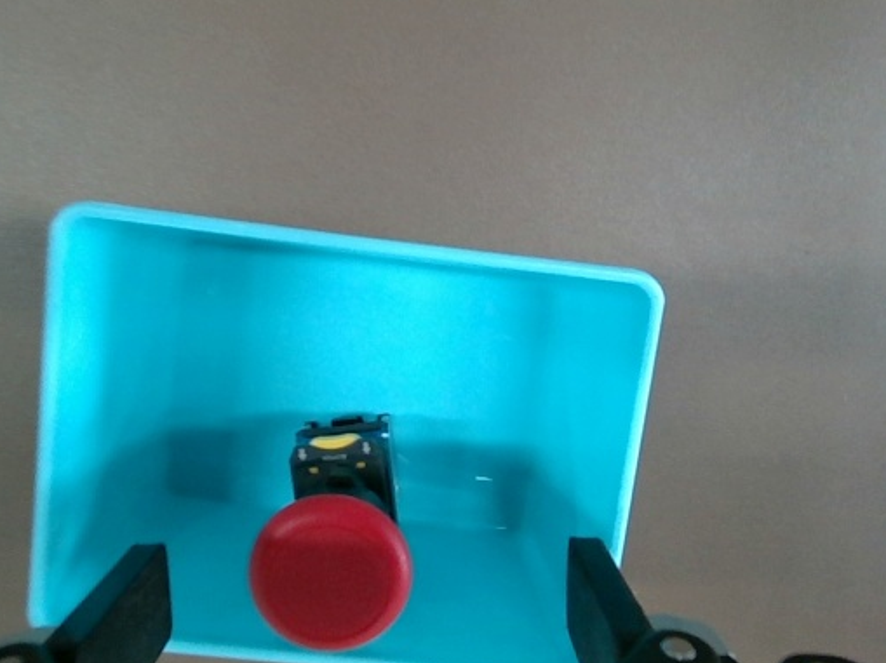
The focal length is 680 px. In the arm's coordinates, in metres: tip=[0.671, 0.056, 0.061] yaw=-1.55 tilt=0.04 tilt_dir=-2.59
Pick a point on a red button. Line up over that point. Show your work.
Red button: at (329, 559)
Spot straight below the gripper: (372, 556)
Offset right in the picture ≈ -0.010 m
Offset up in the picture ≈ 0.004 m
Picture right, in the arm's axes = (cos(yaw), sin(yaw)) = (cos(-1.55), sin(-1.55)) = (0.021, -1.000)
Picture up, in the arm's axes = (-sin(yaw), cos(yaw)) = (1.000, 0.021)
Move = offset right * picture right + offset up * picture up = -0.010 * (0.021, -1.000) + 0.004 * (1.000, 0.021) = (0.004, 0.010) m
New position = tip + move = (0.671, 0.056) + (0.004, 0.010) = (0.675, 0.066) m
Distance to move = sqrt(0.004^2 + 0.010^2) = 0.011 m
Already lined up (within 0.02 m)? 0.011 < 0.02, so yes
